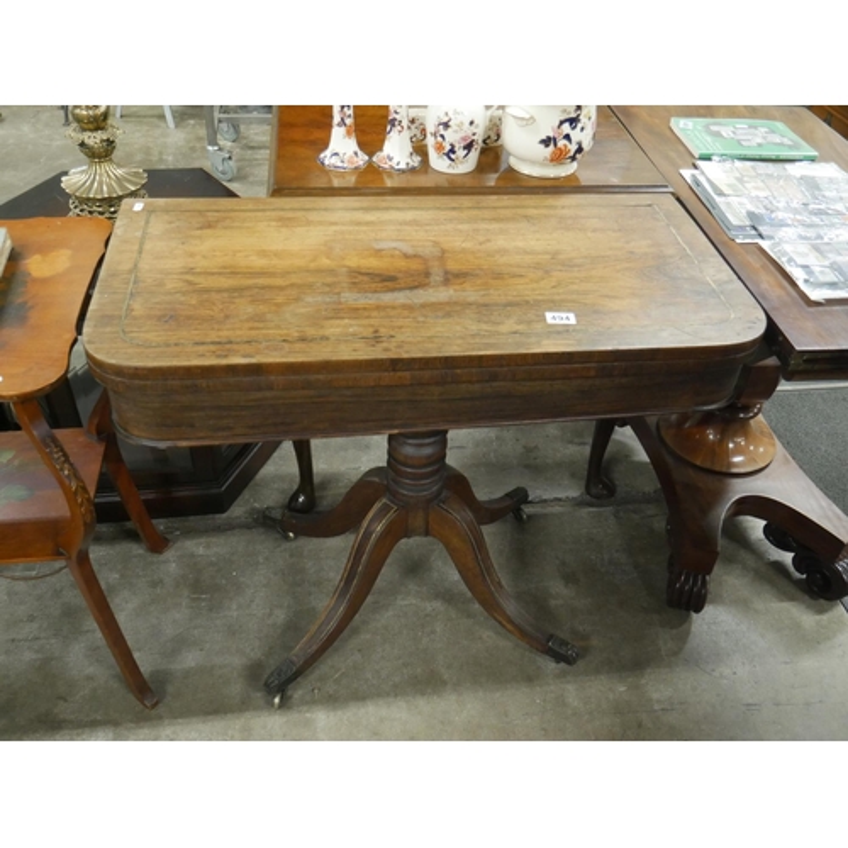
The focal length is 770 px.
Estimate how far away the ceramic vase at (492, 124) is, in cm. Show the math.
Edges: (494, 106), (491, 147)
Real size ≈ 8.1 cm
Size in the image = √((494 - 491)² + (147 - 106)²) = 41 px
Distance from the camera = focal length × real size / size in the image = 770 × 8.1 / 41 = 152.1 cm
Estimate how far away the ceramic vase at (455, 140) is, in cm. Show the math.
Edges: (455, 106), (455, 174)
Real size ≈ 12.2 cm
Size in the image = 174 - 106 = 68 px
Distance from the camera = focal length × real size / size in the image = 770 × 12.2 / 68 = 138.1 cm
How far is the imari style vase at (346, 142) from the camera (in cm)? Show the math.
Edges: (343, 104), (343, 171)
Real size ≈ 12.3 cm
Size in the image = 171 - 104 = 67 px
Distance from the camera = focal length × real size / size in the image = 770 × 12.3 / 67 = 141.4 cm
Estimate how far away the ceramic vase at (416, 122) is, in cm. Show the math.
Edges: (417, 106), (417, 143)
Real size ≈ 7.3 cm
Size in the image = 143 - 106 = 37 px
Distance from the camera = focal length × real size / size in the image = 770 × 7.3 / 37 = 151.9 cm
